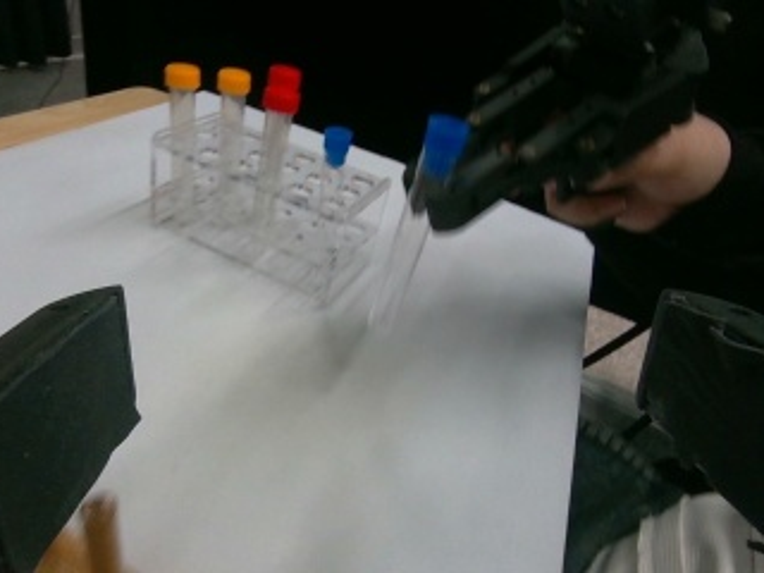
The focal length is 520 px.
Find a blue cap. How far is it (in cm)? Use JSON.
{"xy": [447, 134], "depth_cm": 21.4}
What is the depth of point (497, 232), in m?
0.51
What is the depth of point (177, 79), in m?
0.33
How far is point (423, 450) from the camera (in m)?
0.28
